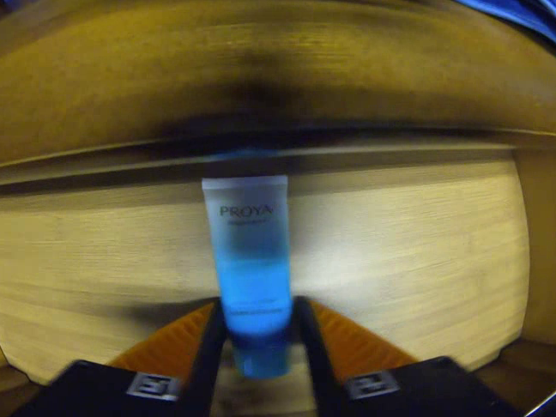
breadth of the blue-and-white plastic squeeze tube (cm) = 3.3
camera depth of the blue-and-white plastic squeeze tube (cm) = 11.8
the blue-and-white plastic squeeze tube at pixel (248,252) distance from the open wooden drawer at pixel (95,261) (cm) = 10.6
